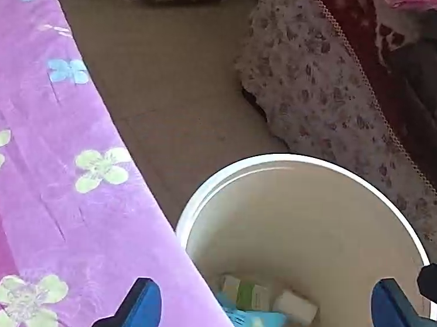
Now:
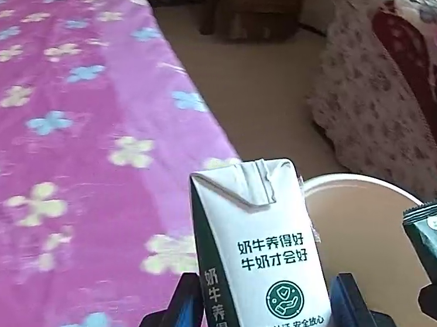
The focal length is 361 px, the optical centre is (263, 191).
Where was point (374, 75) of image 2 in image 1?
[311, 36]
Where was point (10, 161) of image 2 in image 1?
out of view
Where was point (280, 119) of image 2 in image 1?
[205, 86]
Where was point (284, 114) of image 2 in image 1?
[211, 81]
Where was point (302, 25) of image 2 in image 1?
out of view
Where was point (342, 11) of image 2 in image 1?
out of view
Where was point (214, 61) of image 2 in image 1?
[136, 26]
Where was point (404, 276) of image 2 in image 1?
[352, 271]
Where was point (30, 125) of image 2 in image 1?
out of view
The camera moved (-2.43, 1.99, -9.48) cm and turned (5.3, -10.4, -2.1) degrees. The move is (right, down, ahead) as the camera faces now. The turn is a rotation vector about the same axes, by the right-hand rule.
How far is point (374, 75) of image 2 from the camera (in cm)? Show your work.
Same point in image 1: (311, 36)
Lens distortion: too large to triangulate
Depth ≈ 78.9 cm
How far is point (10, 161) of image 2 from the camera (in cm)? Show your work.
Same point in image 1: out of view, so can't triangulate
Depth ≈ 25.8 cm
